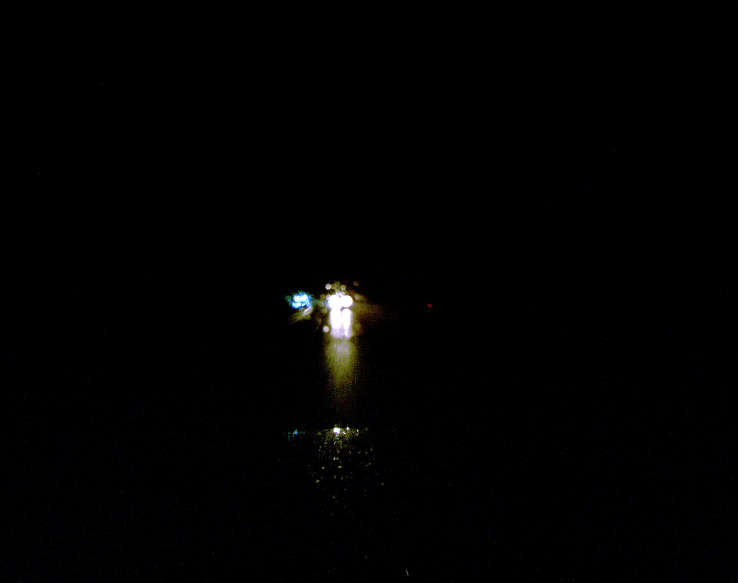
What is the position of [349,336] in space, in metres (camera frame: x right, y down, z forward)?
(-0.81, 1.65, 10.02)

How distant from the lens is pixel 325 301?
5248 cm

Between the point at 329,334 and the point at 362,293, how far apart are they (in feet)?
107

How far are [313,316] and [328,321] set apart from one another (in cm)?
247

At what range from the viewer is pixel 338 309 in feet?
91.7

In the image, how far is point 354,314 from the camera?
19.7 m

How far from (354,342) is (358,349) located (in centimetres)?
101

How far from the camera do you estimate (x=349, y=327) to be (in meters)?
12.5

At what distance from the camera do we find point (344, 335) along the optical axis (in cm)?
1041

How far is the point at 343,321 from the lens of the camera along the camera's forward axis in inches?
603

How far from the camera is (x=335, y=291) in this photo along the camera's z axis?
196 ft

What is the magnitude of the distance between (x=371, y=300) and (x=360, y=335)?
33655 mm

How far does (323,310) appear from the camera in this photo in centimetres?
2557

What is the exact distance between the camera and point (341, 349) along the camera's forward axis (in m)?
7.91

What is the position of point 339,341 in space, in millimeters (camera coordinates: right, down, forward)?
(-1092, 1649, 9152)

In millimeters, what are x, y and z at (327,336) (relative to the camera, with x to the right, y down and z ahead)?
(-1713, 1676, 10248)
